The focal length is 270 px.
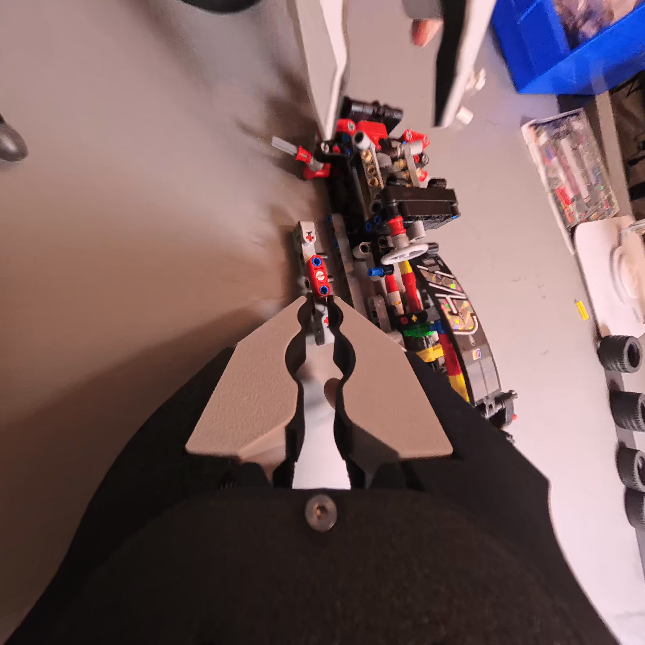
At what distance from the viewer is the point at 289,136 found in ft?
0.57

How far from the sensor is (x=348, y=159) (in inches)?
6.26

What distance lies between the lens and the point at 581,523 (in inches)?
10.16

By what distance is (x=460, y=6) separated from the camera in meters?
0.11

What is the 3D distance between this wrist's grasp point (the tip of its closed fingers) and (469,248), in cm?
16.6

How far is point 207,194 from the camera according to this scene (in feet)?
0.48

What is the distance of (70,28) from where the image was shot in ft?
0.42

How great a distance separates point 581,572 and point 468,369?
11.21 inches

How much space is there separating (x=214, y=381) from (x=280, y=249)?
10.0cm

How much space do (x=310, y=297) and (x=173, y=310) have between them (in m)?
0.07

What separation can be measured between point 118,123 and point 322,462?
0.20 meters

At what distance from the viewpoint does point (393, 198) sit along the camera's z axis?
0.14 m

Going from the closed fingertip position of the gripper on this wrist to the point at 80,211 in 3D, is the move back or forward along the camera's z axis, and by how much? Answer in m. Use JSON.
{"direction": "back", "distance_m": 0.032}

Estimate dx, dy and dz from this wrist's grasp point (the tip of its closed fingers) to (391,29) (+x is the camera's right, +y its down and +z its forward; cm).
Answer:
(5.9, -23.7, 8.0)

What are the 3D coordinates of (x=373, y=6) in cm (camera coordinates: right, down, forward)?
(4.3, -26.4, 22.6)

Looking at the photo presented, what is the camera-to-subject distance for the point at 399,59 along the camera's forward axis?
9.13 inches

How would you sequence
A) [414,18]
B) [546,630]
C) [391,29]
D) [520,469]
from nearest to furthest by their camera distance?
[546,630] < [520,469] < [414,18] < [391,29]

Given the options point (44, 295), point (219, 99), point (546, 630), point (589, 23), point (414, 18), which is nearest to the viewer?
point (546, 630)

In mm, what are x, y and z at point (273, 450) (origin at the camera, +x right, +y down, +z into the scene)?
(-12, 33, 68)

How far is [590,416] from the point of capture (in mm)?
293

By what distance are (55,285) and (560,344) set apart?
0.40 m

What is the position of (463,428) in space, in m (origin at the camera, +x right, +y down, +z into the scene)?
(0.036, 0.027, 0.069)

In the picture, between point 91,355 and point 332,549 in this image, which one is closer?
point 332,549

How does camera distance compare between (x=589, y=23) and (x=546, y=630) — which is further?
(x=589, y=23)

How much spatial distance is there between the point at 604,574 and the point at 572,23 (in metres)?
0.58

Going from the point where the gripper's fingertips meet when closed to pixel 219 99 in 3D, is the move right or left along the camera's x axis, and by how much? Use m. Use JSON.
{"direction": "left", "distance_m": 0.059}
